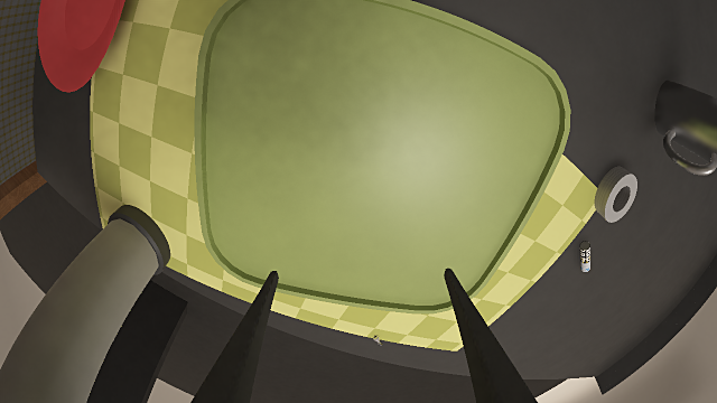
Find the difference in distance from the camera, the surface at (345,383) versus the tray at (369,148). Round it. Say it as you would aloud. One hundred fifty-eight centimetres.
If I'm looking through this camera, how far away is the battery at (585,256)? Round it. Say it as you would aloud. Twenty-three centimetres.
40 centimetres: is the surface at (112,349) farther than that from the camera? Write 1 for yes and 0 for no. 1
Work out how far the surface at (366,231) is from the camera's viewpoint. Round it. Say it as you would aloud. Twenty-two centimetres.
